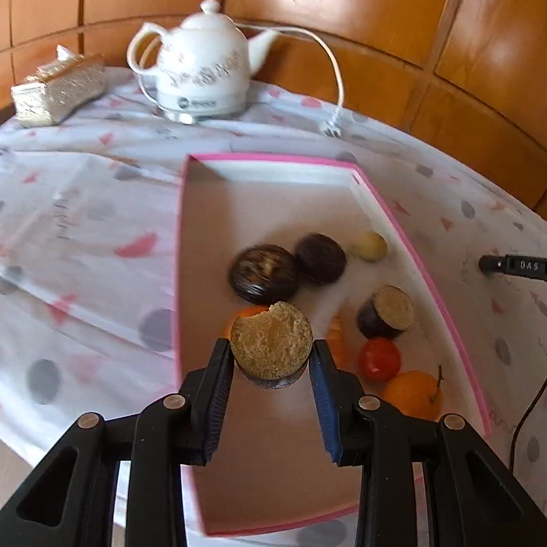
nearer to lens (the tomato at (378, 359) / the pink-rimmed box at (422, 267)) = the tomato
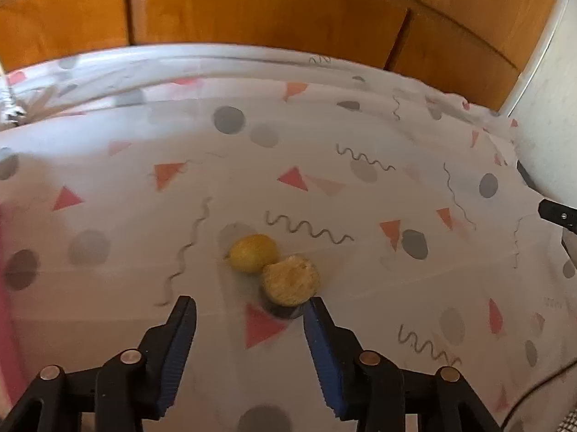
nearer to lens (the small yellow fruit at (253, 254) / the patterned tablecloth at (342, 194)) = the small yellow fruit
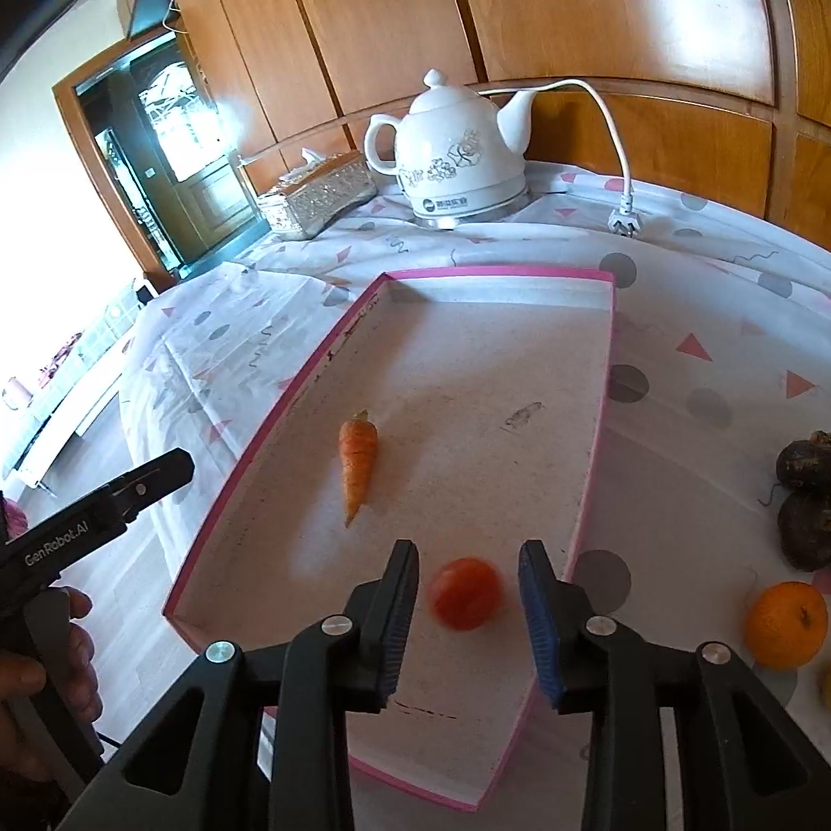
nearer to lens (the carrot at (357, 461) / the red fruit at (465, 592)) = the red fruit
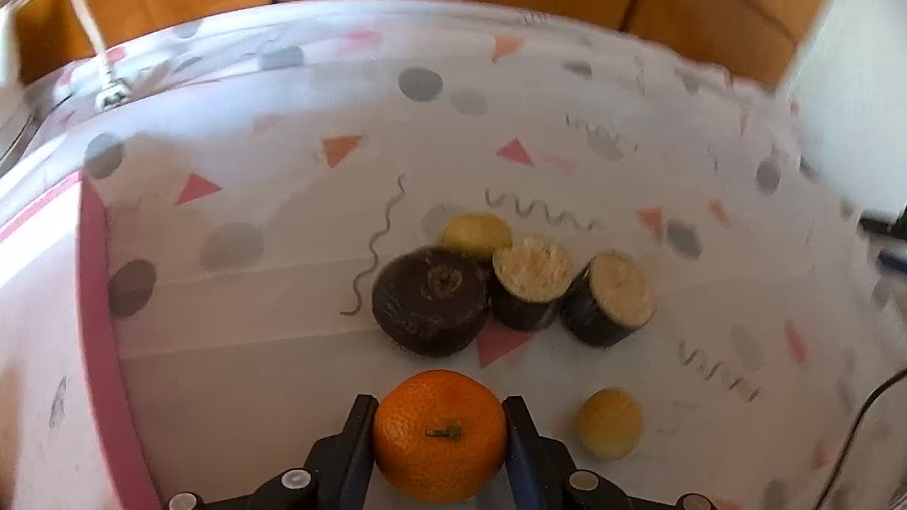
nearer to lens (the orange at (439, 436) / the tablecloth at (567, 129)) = the orange
